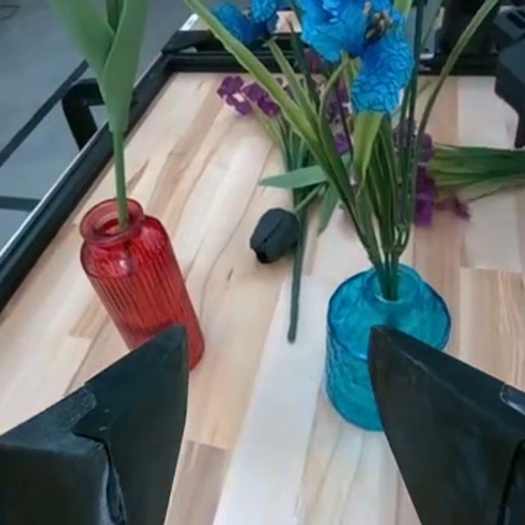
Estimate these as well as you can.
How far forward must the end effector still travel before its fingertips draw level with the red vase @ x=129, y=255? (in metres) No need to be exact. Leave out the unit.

0.15

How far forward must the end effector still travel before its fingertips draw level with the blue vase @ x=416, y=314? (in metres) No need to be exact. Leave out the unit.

0.12

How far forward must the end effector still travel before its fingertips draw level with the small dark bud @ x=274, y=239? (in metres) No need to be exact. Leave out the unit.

0.27

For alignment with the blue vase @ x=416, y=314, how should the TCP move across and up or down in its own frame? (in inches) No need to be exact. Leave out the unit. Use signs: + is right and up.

+3, -2

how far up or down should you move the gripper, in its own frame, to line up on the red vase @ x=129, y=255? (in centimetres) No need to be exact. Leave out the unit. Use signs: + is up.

-3

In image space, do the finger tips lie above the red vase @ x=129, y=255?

no

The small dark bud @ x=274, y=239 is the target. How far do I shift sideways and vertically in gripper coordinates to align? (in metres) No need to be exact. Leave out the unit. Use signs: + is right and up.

+0.02, -0.05

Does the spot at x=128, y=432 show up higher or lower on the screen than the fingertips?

lower

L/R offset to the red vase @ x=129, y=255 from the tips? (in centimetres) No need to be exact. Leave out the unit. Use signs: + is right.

-7

